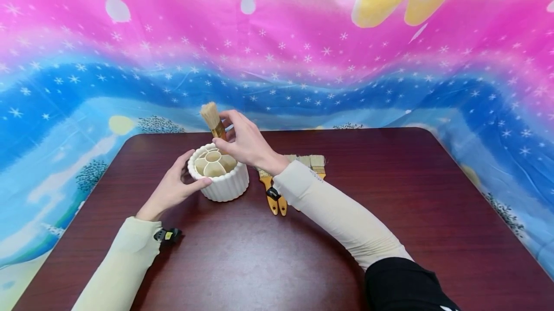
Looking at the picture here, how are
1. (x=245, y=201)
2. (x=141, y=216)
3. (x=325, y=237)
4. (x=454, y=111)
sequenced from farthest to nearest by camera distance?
(x=454, y=111) > (x=245, y=201) > (x=325, y=237) > (x=141, y=216)

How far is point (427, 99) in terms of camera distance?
0.582m

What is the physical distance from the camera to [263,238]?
0.447 meters

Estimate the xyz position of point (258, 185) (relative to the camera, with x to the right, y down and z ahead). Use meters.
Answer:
(-0.040, 0.086, 0.528)

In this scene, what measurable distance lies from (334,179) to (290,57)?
347mm

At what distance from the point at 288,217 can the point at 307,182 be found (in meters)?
0.175

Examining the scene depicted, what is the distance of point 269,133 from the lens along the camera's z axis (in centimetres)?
69.3

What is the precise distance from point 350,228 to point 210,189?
30.0cm

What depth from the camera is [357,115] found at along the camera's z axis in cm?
65.1

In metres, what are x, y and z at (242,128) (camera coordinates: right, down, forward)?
(-0.055, -0.052, 0.360)

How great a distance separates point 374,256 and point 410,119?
54.8 centimetres

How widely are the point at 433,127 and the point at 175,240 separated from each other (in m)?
0.851

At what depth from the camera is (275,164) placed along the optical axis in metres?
0.360

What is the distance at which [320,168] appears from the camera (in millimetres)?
563

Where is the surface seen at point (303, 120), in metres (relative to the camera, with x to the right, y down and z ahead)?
(0.091, -0.119, 0.627)

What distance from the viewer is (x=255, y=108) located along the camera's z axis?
1.874ft

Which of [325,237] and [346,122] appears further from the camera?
[346,122]

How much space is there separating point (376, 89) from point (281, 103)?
0.269 meters

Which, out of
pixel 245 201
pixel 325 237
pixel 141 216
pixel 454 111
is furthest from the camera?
pixel 454 111

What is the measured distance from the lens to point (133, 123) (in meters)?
0.645

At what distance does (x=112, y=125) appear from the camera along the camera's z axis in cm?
59.4

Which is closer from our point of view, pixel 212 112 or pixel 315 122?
pixel 212 112

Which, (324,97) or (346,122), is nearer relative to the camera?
(324,97)
